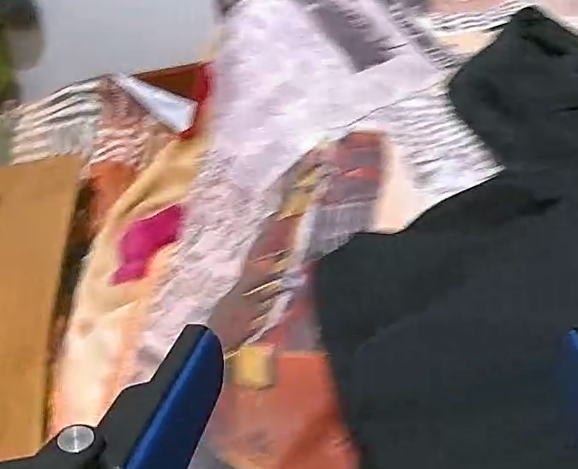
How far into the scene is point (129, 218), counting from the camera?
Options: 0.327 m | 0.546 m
0.546 m

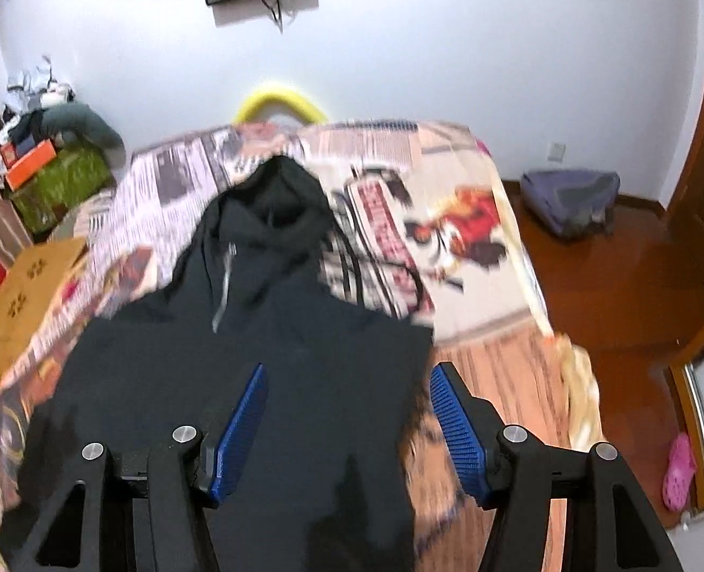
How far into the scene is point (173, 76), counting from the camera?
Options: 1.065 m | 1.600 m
1.065 m

